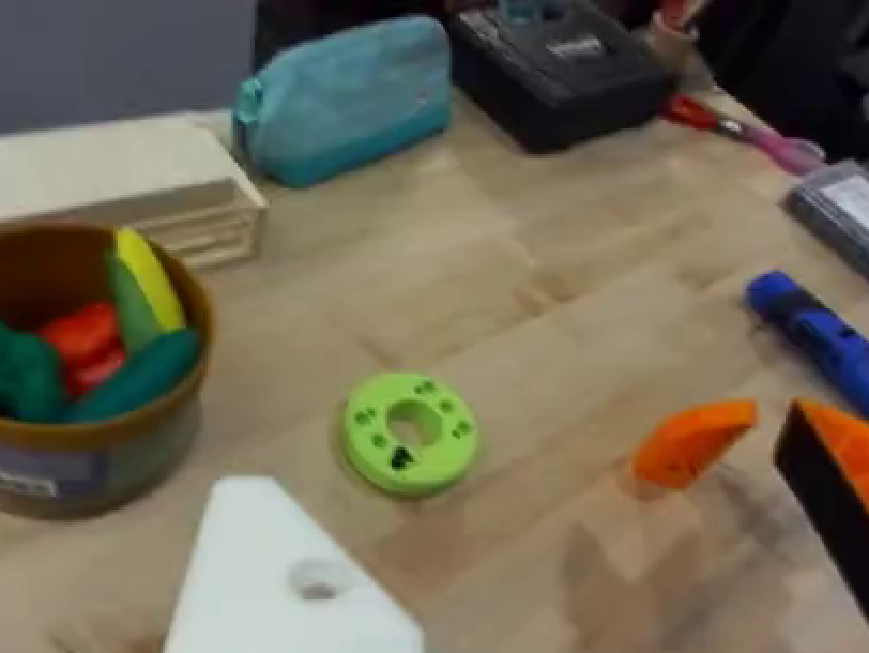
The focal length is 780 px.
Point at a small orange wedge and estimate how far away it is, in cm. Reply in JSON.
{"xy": [694, 442], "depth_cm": 51.4}
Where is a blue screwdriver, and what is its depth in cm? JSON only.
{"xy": [852, 362], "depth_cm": 65.8}
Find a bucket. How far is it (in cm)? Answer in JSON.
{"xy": [54, 386], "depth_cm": 38.0}
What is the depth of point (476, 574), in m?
0.47
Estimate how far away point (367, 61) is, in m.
0.63
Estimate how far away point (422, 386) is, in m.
0.52
